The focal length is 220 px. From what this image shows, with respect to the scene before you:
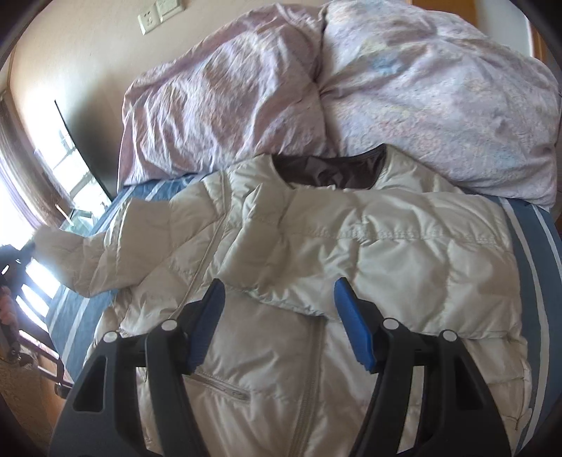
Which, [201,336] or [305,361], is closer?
[201,336]

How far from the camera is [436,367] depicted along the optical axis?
0.05 m

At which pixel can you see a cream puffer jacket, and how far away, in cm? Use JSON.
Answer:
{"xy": [316, 253], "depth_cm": 22.5}

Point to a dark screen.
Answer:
(76, 166)

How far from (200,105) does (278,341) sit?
1.329ft

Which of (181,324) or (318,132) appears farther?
(318,132)

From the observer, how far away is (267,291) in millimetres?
210

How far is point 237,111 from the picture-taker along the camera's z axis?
336 mm

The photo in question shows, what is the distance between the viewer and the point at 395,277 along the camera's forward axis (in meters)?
0.17

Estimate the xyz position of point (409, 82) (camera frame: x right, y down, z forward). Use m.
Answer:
(0.206, -0.235, 0.238)

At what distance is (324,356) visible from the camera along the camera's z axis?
15.1 cm

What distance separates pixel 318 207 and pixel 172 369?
0.23 metres

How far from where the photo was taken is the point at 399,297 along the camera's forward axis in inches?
6.32

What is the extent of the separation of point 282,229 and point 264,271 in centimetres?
5.6

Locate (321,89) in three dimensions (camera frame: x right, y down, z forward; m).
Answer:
(0.076, -0.258, 0.334)

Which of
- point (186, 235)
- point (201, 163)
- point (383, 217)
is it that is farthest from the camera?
point (201, 163)

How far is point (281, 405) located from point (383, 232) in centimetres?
18.9

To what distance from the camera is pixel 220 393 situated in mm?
138

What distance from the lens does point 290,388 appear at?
0.418ft

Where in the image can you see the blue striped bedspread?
(534, 253)
